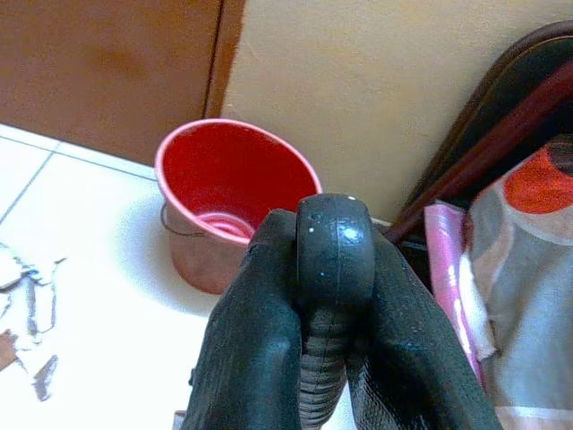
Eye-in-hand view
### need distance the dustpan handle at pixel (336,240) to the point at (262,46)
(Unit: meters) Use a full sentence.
From the dustpan handle at pixel (336,240) to the point at (262,46) it is 0.690 m.

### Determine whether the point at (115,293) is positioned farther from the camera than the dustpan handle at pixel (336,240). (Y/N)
Y

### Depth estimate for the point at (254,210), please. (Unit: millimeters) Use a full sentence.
Looking through the camera, the point at (254,210) is about 874 mm away.

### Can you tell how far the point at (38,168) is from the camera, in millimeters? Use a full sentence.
From the lens, the point at (38,168) is about 877 mm away.

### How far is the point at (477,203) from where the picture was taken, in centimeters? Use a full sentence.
The point at (477,203) sits 66.5 cm from the camera.

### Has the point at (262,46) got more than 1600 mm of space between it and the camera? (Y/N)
N

